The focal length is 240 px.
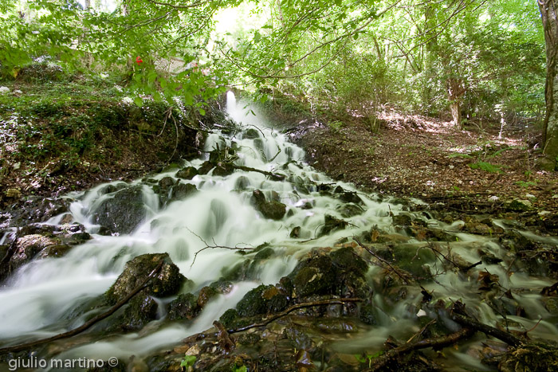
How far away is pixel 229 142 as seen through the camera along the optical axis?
31.9ft

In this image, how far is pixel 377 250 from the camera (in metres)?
3.45

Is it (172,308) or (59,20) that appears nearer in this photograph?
(172,308)

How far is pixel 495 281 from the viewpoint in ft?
8.77

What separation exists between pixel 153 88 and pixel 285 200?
4.26 meters

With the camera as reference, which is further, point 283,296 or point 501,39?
point 501,39

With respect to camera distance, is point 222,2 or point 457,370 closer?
point 457,370

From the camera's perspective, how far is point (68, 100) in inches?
275

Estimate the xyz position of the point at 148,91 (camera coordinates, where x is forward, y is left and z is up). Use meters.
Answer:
(2.23, 1.19, 0.87)

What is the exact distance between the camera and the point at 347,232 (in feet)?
14.7

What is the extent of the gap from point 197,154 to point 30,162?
4201 mm

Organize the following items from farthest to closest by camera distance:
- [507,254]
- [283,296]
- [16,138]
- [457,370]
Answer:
[16,138] > [507,254] > [283,296] > [457,370]

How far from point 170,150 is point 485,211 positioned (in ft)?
27.2

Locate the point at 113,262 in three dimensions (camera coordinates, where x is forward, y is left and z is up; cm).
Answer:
(396, 268, -124)

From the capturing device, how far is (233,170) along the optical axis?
7.61 metres

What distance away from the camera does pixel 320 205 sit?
6016 mm

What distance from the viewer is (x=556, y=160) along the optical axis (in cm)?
568

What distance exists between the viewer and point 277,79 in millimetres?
3307

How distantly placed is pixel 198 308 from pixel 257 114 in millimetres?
12259

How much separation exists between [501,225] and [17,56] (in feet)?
21.8

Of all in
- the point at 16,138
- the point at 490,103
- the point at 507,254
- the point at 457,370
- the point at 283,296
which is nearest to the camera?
the point at 457,370

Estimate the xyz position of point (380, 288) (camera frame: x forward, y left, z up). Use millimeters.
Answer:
(2752, -1146, -1159)

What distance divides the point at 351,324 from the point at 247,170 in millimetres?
5835
